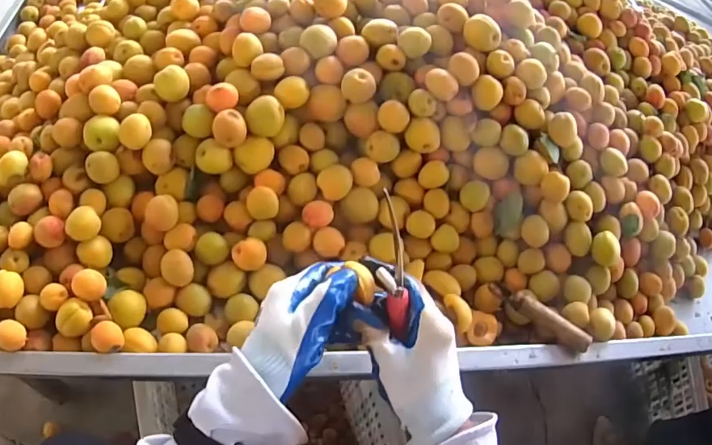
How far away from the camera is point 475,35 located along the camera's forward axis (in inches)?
24.01

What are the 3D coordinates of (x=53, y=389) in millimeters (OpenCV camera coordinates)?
(-565, 306, 766)

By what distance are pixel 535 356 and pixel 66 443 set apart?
86.7 centimetres

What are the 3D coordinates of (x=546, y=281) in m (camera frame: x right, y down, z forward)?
(0.253, 0.067, 0.615)

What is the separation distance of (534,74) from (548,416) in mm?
712

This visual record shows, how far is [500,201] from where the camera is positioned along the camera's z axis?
25.07 inches

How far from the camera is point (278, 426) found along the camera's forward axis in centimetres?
34.2

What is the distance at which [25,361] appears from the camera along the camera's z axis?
0.44m

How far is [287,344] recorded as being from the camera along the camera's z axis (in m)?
0.35

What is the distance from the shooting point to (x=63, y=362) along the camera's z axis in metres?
0.45

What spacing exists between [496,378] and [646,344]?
0.46 meters

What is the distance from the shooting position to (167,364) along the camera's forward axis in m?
0.49

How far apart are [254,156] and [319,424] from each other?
20.05 inches

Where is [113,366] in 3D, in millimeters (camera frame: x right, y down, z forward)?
(-257, 151, 467)

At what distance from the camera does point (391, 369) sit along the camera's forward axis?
1.229ft

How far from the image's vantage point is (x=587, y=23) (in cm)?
76.5
